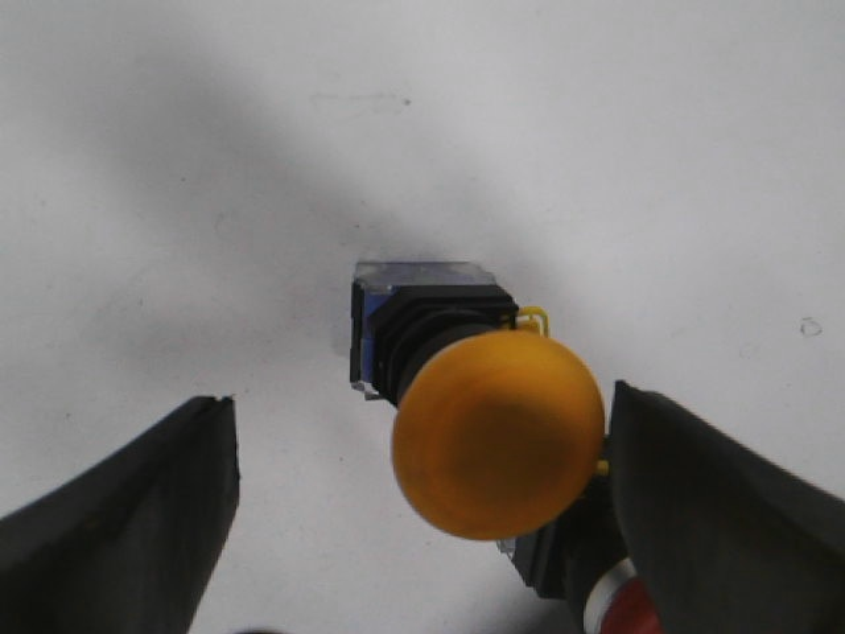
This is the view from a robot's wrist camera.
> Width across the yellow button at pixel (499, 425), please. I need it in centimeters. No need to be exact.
4
